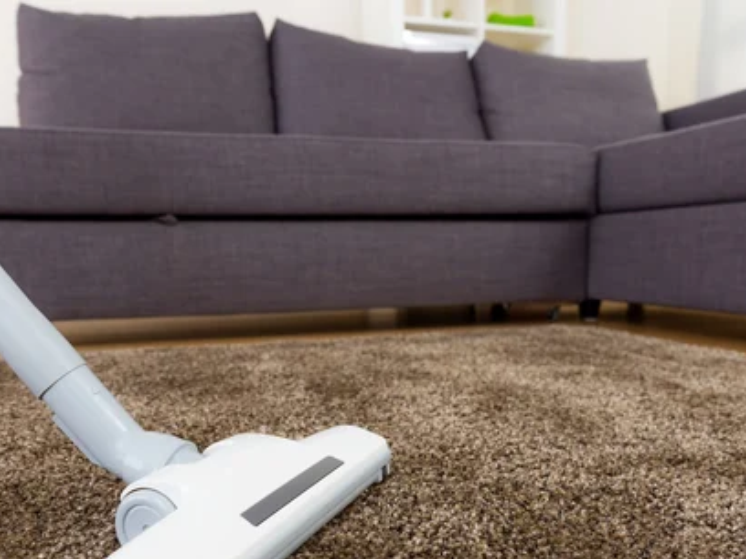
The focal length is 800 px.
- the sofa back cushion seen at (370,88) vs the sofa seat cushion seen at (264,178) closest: the sofa seat cushion
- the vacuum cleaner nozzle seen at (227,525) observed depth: 0.6 metres
